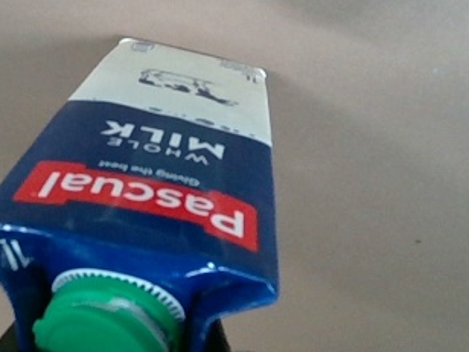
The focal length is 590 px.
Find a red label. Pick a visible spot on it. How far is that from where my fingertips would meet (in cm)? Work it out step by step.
Where the fingertips would meet: at (121, 347), depth ≈ 16.4 cm
Red label: at (57, 182), depth ≈ 13.2 cm
Ahead = object depth - fingertip depth = 13.2 - 16.4 = -3.2 cm
Right of the fingertips ≈ -1.2 cm
Down from the fingertips ≈ -4.9 cm
Total distance = √(ahead² + right² + down²) = √((-3.2)² + (-1.2)² + (-4.9)²) = 6.0 cm
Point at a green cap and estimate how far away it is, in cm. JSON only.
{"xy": [108, 337], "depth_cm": 11.0}
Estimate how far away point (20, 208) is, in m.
0.12
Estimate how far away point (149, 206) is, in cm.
12.5
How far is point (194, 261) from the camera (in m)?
0.11
